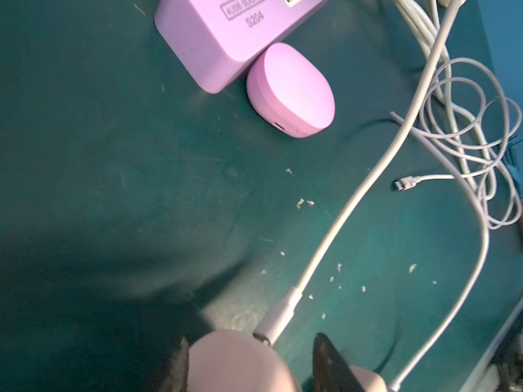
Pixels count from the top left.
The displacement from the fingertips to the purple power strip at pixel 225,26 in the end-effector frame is 1.2 centimetres left, 9.7 centimetres up and 7.8 centimetres forward.
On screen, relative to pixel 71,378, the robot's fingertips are higher.
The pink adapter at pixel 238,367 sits 1.0 centimetres from the gripper's fingertips.
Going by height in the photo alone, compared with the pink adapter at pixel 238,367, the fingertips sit higher.
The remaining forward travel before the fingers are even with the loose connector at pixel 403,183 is 16.0 centimetres.
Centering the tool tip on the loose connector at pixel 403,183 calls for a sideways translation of 14.4 centimetres right.
